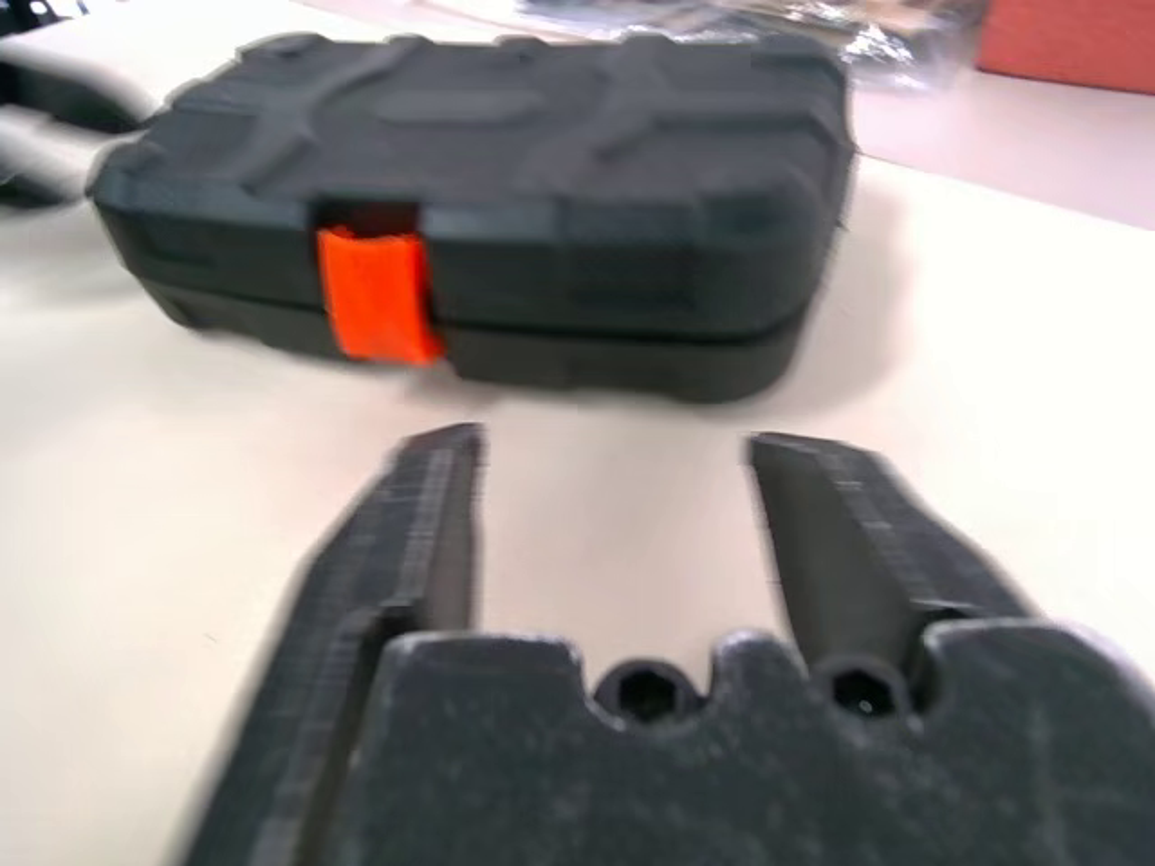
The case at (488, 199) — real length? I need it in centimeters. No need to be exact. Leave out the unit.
22

